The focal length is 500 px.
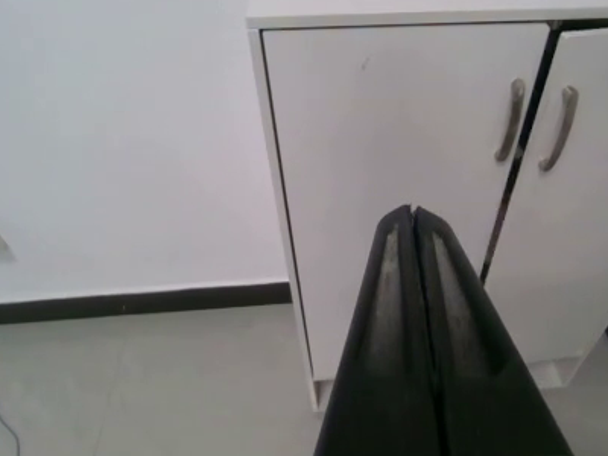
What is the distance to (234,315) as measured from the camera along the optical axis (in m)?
1.15

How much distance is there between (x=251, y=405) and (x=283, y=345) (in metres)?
0.14

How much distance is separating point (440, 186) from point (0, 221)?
2.648ft

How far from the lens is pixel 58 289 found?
43.70 inches

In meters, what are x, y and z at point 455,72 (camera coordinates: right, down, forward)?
(0.135, -0.140, 0.439)

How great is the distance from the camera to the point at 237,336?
1116 millimetres

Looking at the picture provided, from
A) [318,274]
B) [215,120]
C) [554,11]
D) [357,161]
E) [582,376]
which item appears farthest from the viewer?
[582,376]

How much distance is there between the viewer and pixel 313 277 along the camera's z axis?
0.65 meters

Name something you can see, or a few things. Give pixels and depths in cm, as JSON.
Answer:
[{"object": "cabinet", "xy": [389, 148], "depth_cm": 49.7}]

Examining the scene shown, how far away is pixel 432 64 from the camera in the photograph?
1.423ft

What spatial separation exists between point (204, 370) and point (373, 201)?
67.6 centimetres

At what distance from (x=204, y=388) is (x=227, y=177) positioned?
1.461 ft

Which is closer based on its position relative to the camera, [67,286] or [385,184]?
[385,184]

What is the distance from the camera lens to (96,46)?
0.74 m

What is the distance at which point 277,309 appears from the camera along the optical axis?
1153 mm

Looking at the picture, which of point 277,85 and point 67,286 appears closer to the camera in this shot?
point 277,85

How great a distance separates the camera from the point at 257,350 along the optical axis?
109.1 centimetres

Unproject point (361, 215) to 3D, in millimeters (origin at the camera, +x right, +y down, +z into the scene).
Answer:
(65, -15, 566)
